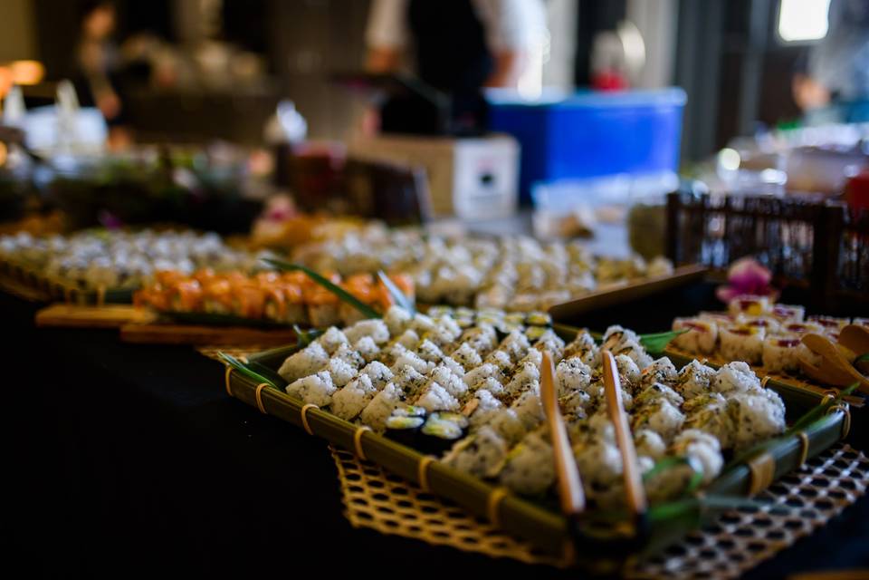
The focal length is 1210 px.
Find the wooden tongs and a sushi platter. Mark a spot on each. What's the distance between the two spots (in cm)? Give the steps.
Wooden tongs: pixel (571, 472), depth ≈ 93.2 cm
Sushi platter: pixel (501, 433), depth ≈ 102.4 cm
Offset across the image ≈ 5.2 cm
Depth offset = 102.4 − 93.2 = 9.2 cm
Distance = √(offset across the image² + depth offset²) = √(5.2² + 9.2²) = 10.6 cm
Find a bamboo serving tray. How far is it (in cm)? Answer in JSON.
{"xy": [510, 505], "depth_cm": 93.8}
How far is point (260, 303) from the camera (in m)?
1.469
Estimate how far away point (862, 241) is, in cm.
144.1
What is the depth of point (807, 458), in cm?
104.1
